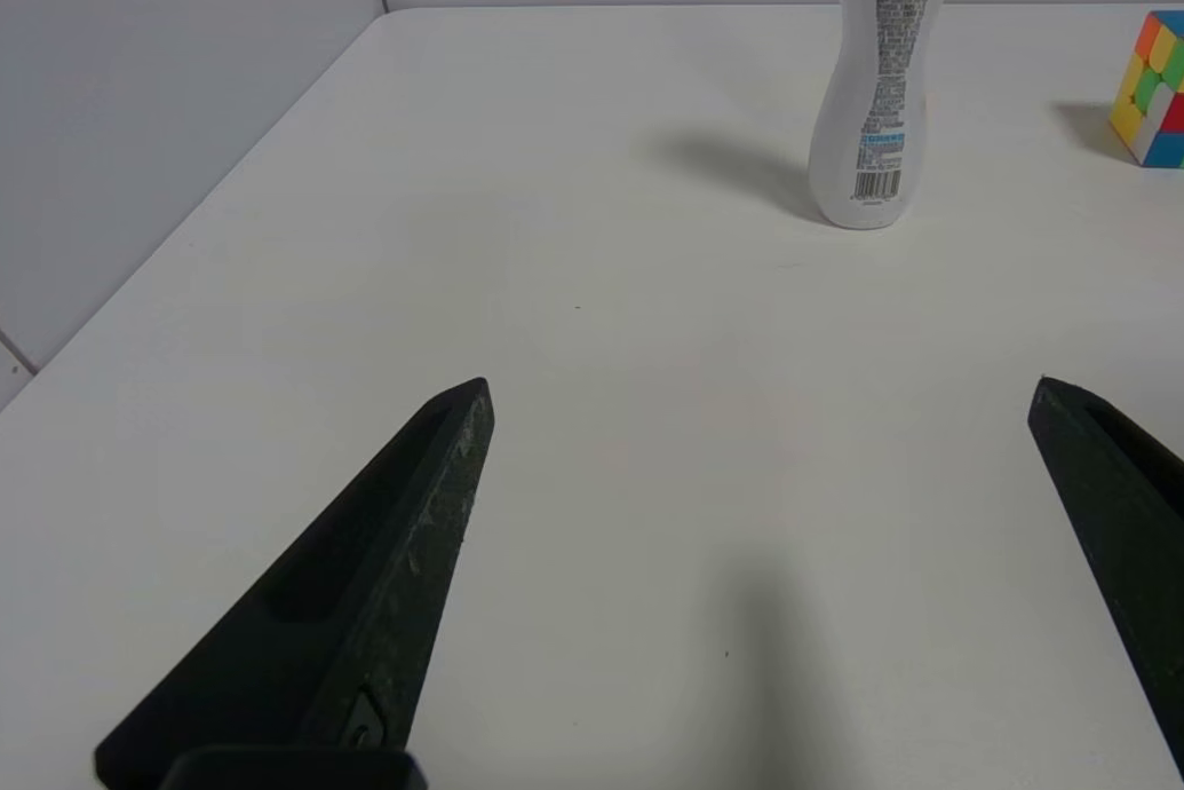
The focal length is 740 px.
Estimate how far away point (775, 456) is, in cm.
28.2
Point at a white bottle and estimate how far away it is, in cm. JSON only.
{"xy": [874, 127], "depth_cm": 34.0}
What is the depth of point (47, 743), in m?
0.21
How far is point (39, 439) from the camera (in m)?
0.30
